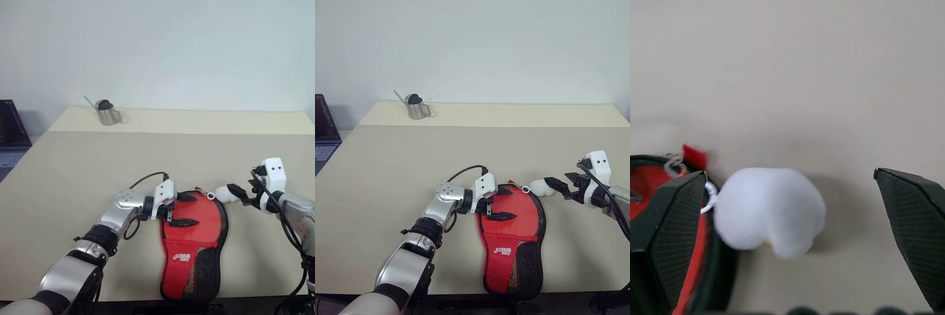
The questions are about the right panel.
The point at (904, 253) sits 89 mm from the camera.
The range from the camera to the puff near (770, 210) is 128 mm.
Looking through the camera, the point at (648, 180) is about 185 mm away.
The point at (663, 299) appears at a camera distance of 63 mm.
In this photo, of the point at (914, 252) and the point at (780, 216), the more distant one is the point at (780, 216).
Measured from the camera, the closer of the point at (789, 191) and the point at (944, 271) is the point at (944, 271).
